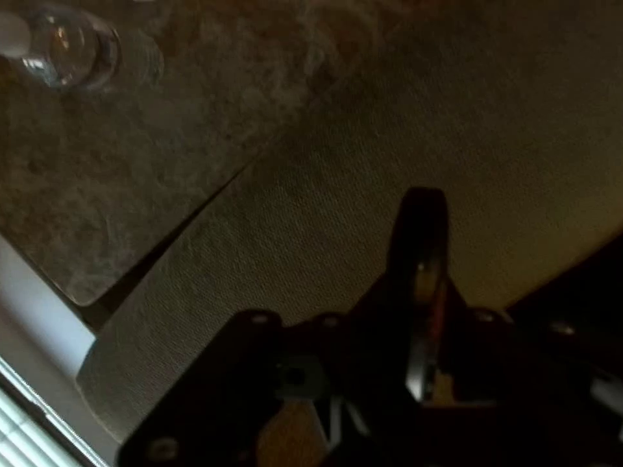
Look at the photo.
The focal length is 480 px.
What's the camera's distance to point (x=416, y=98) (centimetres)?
About 34.9 centimetres.
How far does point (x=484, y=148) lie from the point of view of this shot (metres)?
About 0.341 metres.
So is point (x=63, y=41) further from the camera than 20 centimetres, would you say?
Yes.
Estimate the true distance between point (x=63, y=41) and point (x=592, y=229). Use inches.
About 17.0 inches.
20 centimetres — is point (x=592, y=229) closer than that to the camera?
No.
